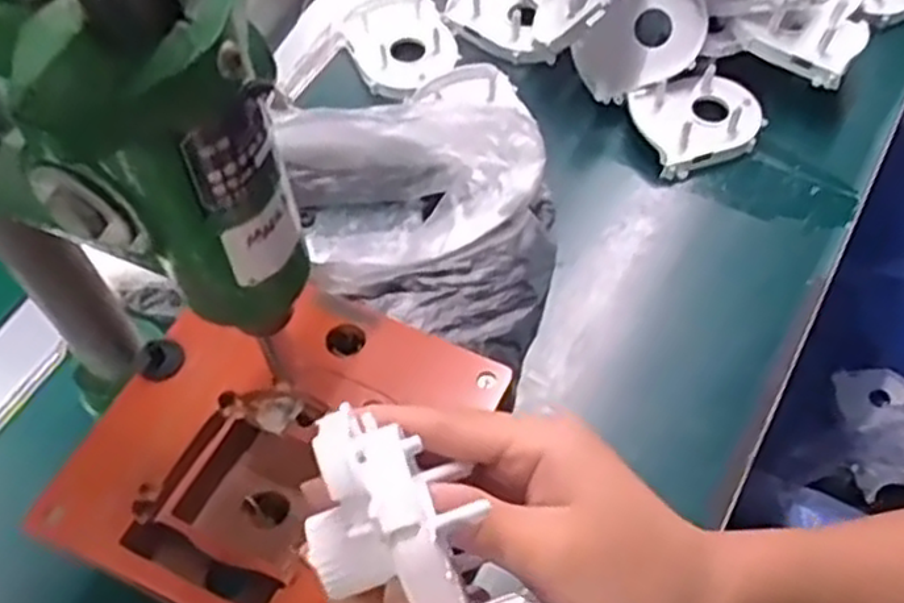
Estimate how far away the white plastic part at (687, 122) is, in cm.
54.7
